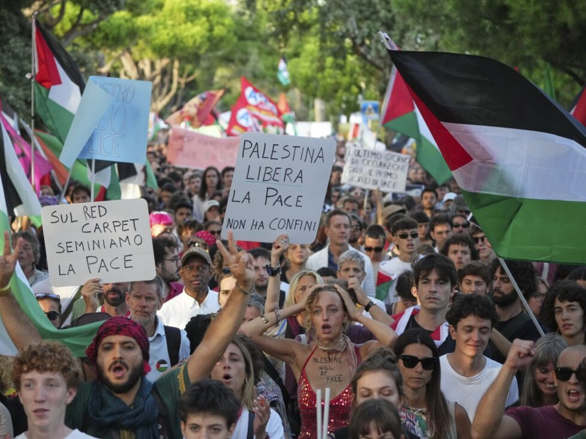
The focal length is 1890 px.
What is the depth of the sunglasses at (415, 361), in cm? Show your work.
Opposite edges: (398, 358), (439, 362)
Physical span ≈ 15.3 cm
Apparent span = √((439 − 398)² + (362 − 358)²) = 41 px
Depth = focal length × physical span / apparent span = 1890 × 15.3 / 41 = 705.3 cm
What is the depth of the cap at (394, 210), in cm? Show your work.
Opposite edges: (381, 216), (405, 207)
Physical span ≈ 24.6 cm
Apparent span = √((405 − 381)² + (216 − 207)²) = 26 px
Depth = focal length × physical span / apparent span = 1890 × 24.6 / 26 = 1788.2 cm
